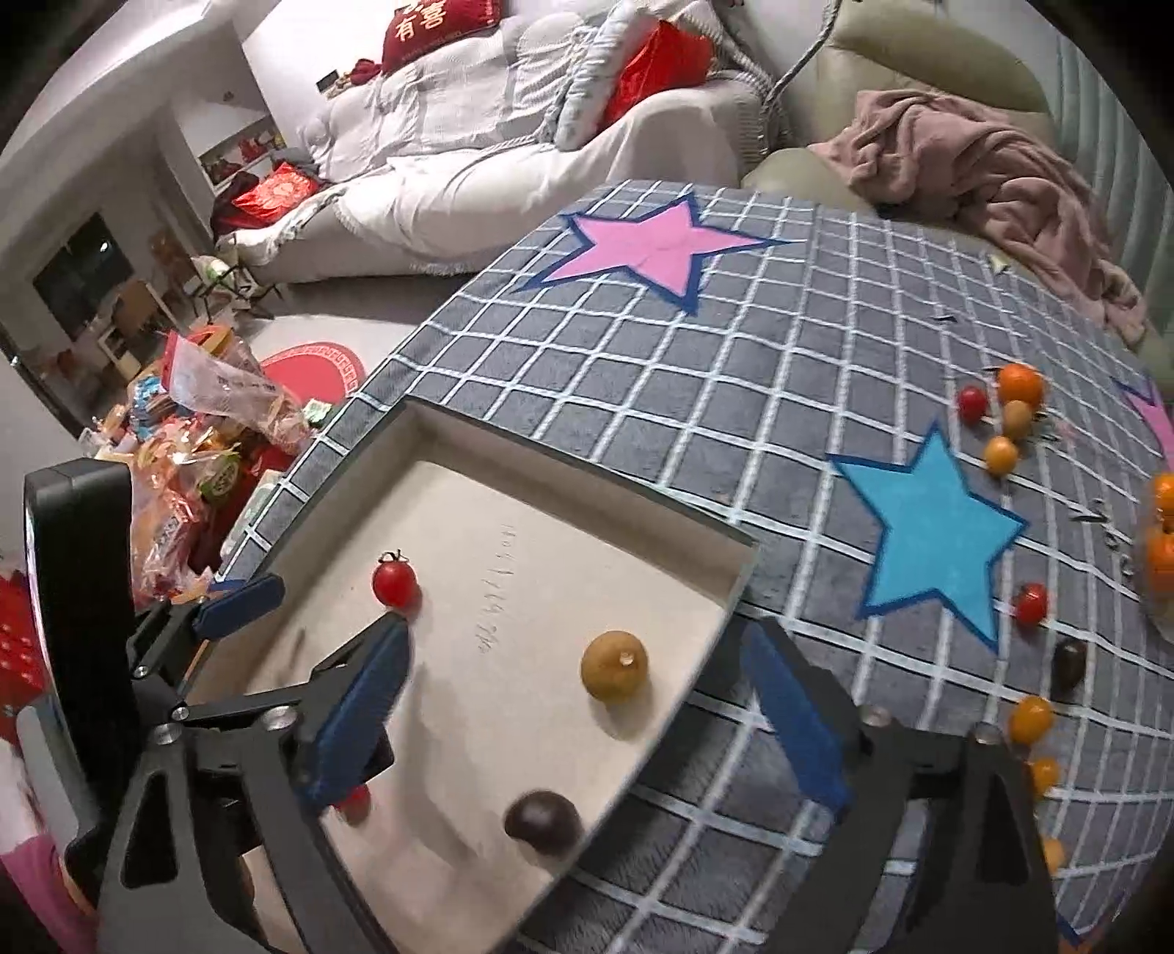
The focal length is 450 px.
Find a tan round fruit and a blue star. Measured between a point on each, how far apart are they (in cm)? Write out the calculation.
Tan round fruit: at (613, 667), depth ~ 15.1 cm
Blue star: at (943, 538), depth ~ 16.8 cm
Offset across the image ~ 17.3 cm
Depth offset = 16.8 - 15.1 = 1.7 cm
Distance = sqrt(offset across the image**2 + depth offset**2) = sqrt(17.3**2 + 1.7**2) = 17.4 cm
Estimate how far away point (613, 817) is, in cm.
14.1
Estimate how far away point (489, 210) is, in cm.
93.4
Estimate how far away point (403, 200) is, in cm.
106.5
